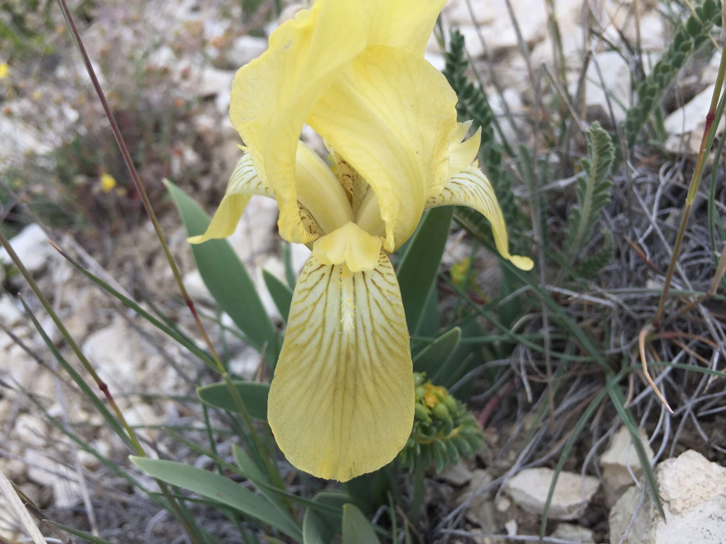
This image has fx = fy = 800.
[INFO] distance camera to the white limestone rock at pixel [563, 494]: 24.0 cm
[INFO] the feathery green foliage at pixel [482, 120] vs the dry grass blade at pixel [645, 366] farther: the feathery green foliage
